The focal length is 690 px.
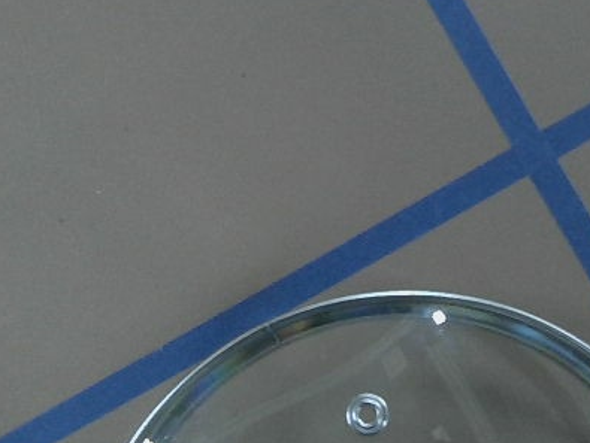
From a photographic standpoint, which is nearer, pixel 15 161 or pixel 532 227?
pixel 532 227

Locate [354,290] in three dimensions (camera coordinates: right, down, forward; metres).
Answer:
(0.019, 0.021, 0.215)

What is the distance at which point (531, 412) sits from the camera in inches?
7.92

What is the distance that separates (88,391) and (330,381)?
0.077m

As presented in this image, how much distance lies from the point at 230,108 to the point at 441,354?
10.1 centimetres

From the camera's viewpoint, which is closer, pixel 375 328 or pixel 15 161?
pixel 375 328

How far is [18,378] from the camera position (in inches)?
8.95

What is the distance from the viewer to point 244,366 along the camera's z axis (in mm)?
213

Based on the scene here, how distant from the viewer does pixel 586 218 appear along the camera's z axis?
0.682 ft

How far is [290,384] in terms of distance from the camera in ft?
0.696

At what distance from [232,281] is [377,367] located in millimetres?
53

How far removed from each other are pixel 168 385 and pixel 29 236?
6.5cm

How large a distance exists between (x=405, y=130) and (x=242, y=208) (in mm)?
57

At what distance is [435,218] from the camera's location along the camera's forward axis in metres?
0.214

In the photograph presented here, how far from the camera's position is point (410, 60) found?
0.218 m

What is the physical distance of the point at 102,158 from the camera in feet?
0.749

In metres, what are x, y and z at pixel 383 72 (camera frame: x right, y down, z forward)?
(0.028, -0.047, 0.219)

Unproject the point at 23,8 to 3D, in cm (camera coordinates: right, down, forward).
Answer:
(-8.6, -6.8, 23.5)

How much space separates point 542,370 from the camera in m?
0.201
